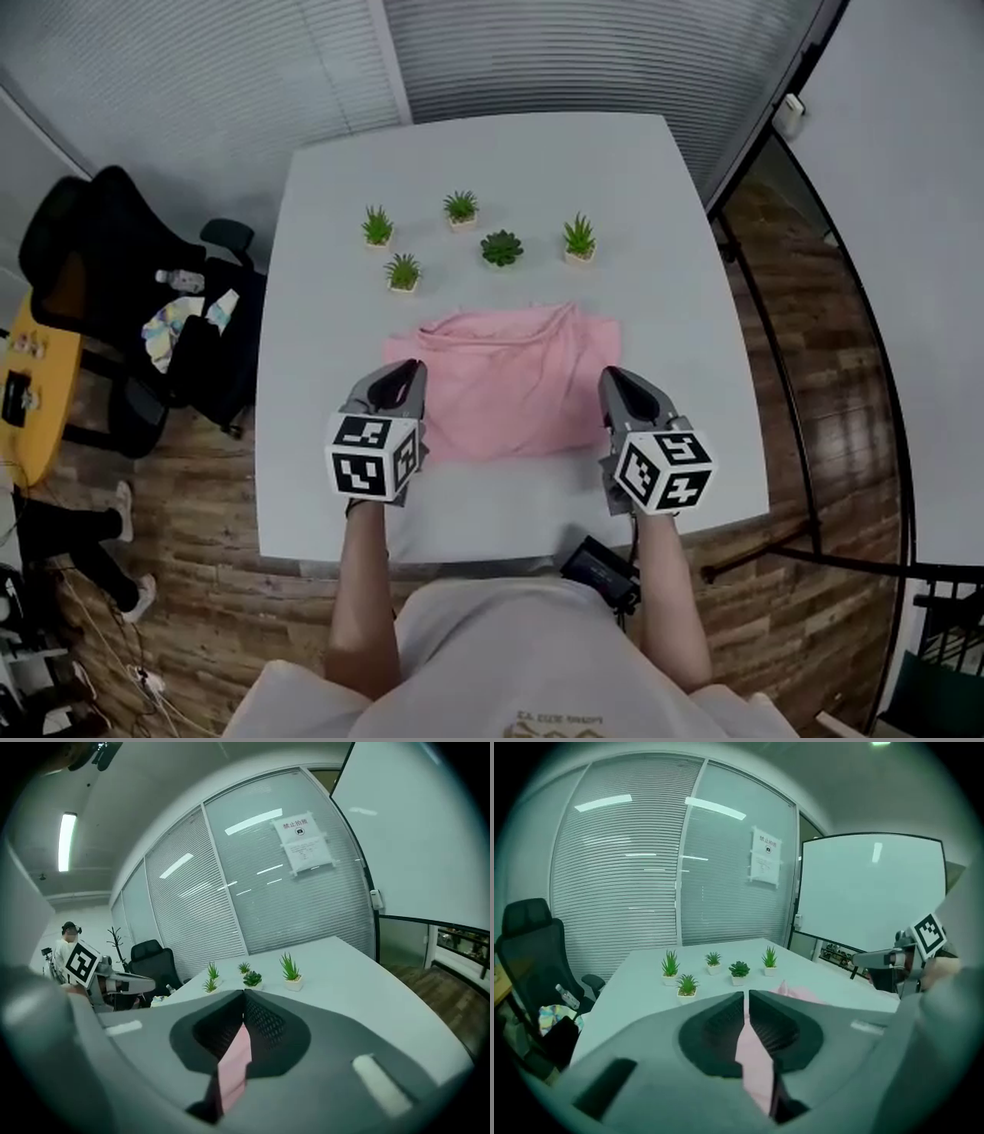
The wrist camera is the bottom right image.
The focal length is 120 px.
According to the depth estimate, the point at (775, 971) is 0.47m from the camera.
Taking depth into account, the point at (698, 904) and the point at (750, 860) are 0.55m apart.
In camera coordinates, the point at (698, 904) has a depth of 0.77m.
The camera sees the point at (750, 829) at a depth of 0.76m.
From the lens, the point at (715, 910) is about 0.84m away.
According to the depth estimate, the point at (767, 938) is 1.17m from the camera.
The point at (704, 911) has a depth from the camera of 0.80m.
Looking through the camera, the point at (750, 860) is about 0.85m away.
